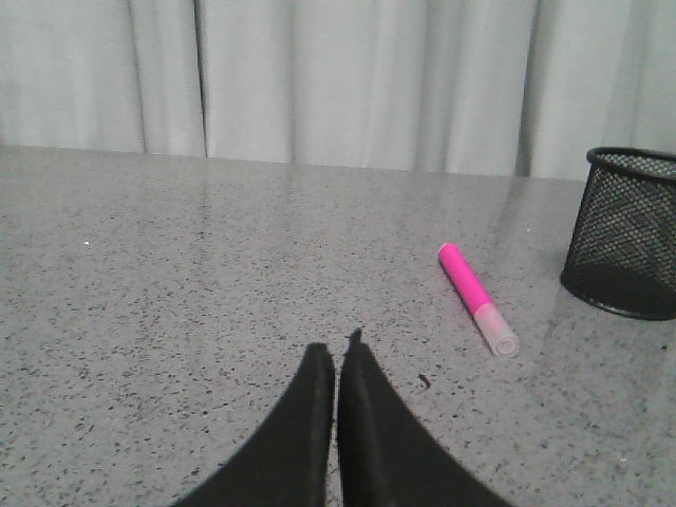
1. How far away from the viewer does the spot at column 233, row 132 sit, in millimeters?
630
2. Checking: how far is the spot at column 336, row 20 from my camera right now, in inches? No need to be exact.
24
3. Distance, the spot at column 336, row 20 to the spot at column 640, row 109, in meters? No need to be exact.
0.42
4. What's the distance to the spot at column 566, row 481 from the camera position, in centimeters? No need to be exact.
22
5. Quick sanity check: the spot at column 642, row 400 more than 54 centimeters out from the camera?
no
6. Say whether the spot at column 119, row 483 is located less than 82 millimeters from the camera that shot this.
no
